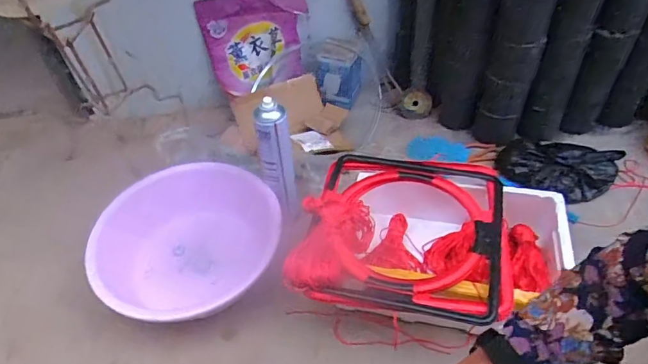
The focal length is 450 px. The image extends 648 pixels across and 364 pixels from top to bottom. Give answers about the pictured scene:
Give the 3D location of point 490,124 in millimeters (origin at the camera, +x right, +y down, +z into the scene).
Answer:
(435, -152, 1171)

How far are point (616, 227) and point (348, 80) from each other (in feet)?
2.479

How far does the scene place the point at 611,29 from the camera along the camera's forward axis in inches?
39.42

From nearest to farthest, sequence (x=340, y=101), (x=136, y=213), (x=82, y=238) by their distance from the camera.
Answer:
(x=136, y=213), (x=82, y=238), (x=340, y=101)

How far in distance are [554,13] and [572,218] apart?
0.466m

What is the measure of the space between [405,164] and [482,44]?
16.60 inches

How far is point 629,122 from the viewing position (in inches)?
46.53

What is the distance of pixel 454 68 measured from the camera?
1.199 meters

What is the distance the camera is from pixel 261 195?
3.378 ft

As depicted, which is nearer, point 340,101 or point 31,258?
point 31,258

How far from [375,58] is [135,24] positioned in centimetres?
69.7

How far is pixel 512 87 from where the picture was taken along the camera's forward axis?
3.691 feet

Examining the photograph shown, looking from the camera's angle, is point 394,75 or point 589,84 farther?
point 394,75

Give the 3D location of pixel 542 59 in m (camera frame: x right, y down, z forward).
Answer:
(0.516, -0.289, 1.058)

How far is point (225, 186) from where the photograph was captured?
3.384 ft

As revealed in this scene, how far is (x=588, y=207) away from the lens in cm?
101.1

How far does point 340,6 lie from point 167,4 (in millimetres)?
497

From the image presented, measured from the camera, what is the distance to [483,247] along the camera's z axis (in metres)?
0.770

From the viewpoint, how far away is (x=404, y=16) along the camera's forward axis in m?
1.297

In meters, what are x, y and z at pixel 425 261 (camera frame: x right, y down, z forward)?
(0.209, 0.163, 0.920)

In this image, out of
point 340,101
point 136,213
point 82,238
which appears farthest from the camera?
point 340,101

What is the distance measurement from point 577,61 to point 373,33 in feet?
1.842

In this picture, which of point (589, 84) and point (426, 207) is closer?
point (426, 207)
